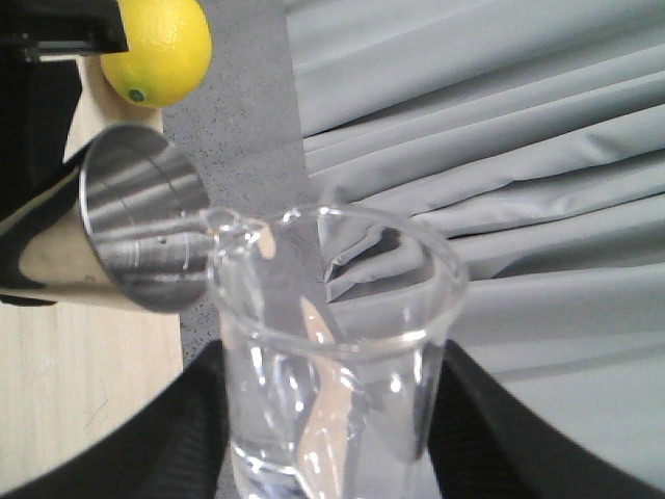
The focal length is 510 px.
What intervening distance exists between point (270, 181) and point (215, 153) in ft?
0.366

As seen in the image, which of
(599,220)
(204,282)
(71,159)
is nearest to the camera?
(71,159)

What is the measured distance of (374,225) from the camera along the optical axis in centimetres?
13.1

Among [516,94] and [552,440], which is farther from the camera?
[516,94]

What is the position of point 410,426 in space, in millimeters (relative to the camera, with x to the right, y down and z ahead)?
(13, 33, 89)

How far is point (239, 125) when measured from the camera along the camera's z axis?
0.527 meters

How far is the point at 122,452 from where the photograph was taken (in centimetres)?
7.1

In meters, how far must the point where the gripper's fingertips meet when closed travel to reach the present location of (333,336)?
0.009

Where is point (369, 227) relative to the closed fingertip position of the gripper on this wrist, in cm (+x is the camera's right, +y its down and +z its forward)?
(0.8, -3.5, 1.2)

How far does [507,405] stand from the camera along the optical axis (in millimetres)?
85

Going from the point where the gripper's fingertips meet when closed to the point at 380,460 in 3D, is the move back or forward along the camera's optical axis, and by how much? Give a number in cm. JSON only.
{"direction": "back", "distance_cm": 2.9}

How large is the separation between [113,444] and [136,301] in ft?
0.163

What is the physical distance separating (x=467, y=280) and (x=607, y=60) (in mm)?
300

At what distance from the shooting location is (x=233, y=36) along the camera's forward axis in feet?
1.813

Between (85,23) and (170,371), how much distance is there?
0.219 metres

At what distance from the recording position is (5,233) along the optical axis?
127mm

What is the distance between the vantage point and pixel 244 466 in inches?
3.47

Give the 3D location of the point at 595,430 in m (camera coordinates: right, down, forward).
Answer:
(0.281, 0.208, 0.556)

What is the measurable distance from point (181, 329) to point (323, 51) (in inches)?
19.31

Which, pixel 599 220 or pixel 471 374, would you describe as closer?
pixel 471 374

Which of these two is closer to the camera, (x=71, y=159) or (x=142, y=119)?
(x=71, y=159)

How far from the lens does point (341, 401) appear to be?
0.273 feet

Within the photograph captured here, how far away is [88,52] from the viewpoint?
18.0 cm

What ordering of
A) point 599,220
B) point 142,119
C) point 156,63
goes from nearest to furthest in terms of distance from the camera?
point 156,63 < point 142,119 < point 599,220

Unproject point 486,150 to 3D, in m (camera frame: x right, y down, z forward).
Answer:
(0.181, -0.106, 0.615)

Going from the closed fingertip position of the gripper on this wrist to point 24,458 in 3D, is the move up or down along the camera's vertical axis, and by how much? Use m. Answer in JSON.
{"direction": "down", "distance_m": 0.064}

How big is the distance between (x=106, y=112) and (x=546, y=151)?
45.8cm
